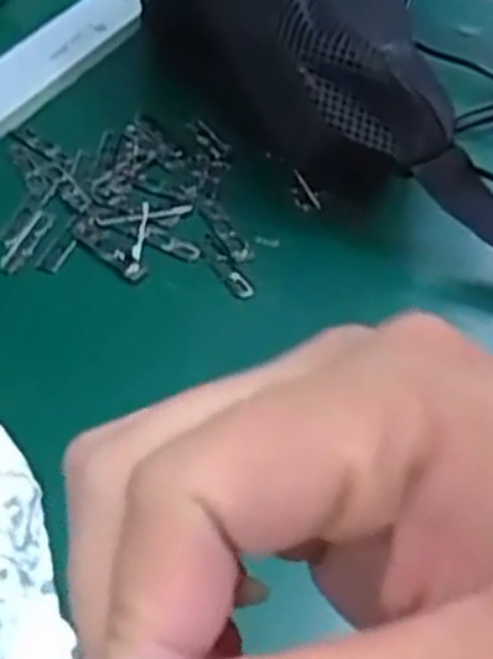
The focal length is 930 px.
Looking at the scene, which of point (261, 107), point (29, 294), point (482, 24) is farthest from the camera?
point (482, 24)

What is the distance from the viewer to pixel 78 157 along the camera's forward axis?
45.2 cm

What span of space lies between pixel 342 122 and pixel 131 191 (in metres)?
0.102

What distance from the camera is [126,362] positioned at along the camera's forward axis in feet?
1.192

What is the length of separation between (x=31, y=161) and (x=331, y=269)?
6.13 inches

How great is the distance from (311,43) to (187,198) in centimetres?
8.7

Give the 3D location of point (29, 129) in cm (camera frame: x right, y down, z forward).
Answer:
(-10.9, -10.0, 47.0)

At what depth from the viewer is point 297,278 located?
15.79 inches

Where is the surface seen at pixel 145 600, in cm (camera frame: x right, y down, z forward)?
(-1.4, 3.7, 12.4)

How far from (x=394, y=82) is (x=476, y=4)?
0.177 meters

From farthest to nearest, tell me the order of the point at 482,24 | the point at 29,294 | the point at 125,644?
the point at 482,24 → the point at 29,294 → the point at 125,644

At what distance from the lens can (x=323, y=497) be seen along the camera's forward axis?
0.414 ft

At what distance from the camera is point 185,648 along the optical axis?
12.4 cm

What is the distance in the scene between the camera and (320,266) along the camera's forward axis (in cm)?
41.1

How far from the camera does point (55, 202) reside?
1.403ft

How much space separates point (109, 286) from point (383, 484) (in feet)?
0.912

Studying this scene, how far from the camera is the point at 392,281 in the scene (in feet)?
1.370

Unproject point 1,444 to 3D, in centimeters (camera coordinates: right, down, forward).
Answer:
(-8.2, 3.8, 30.8)

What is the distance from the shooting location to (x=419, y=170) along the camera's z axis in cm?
39.7

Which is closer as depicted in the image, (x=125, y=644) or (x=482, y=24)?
(x=125, y=644)

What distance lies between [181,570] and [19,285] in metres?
0.282

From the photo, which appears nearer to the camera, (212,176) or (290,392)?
(290,392)

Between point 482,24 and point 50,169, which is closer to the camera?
point 50,169
